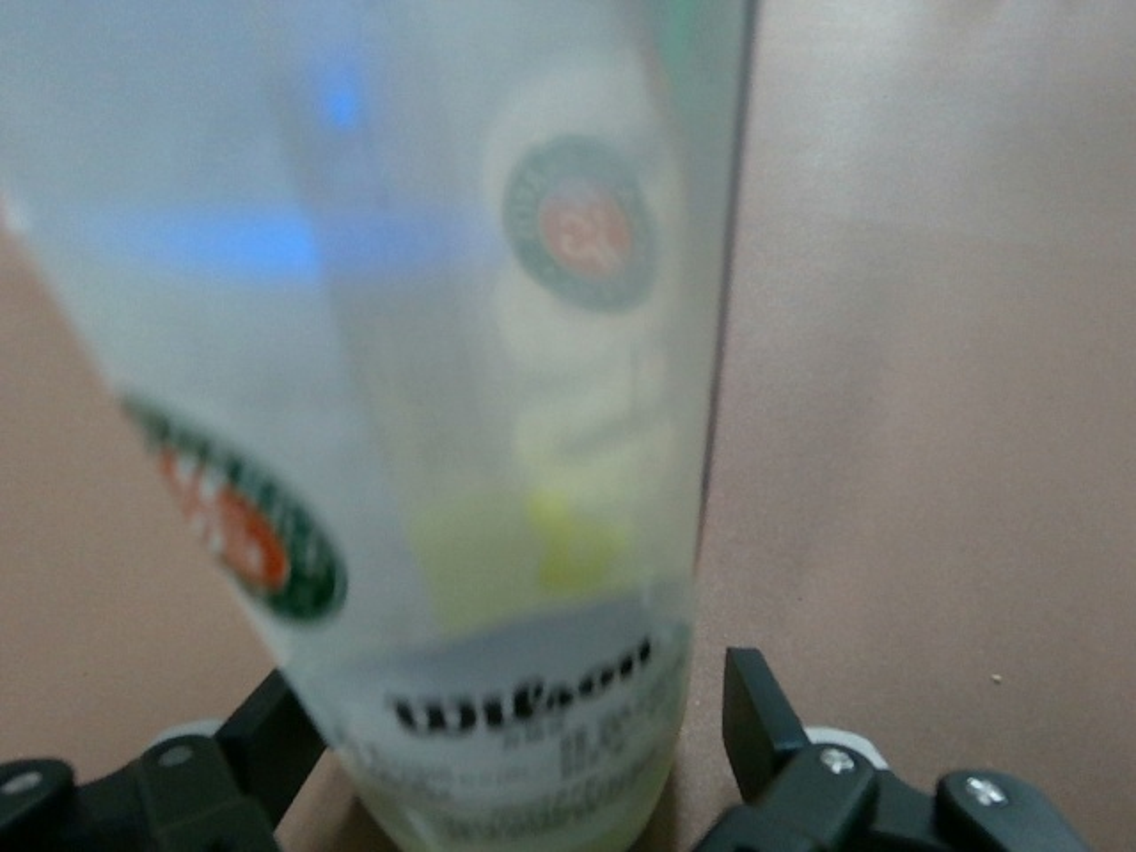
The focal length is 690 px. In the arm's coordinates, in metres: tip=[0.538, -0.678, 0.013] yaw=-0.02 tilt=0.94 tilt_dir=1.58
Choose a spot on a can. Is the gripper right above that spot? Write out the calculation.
Can: at (497, 444)
Where the gripper would land: (530, 693)
Error right in the image ≈ 0.005 m, after correcting for the viewing angle (in raw pixels, the point is left of the landing spot)
Error up in the image ≈ -0.019 m, after correcting for the viewing angle (in raw pixels, the point is above the landing spot)
Image right, in the arm's axes = (cos(yaw), sin(yaw)) = (cos(-0.02), sin(-0.02)) = (1.000, -0.020)
Image up, in the arm's axes = (-sin(yaw), cos(yaw)) = (0.020, 1.000)
Move = error right × image right + error up × image up = 0.005 × (1.000, -0.020) + (-0.019) × (0.020, 1.000) = (0.005, -0.019) m
Goal = tip + move = (0.538, -0.678) + (0.005, -0.019) = (0.543, -0.697) m
Length of the move = √(0.005² + (-0.019)²) = 0.01965 m
Lined up (within 0.02 m)? 0.01965 < 0.02, so yes
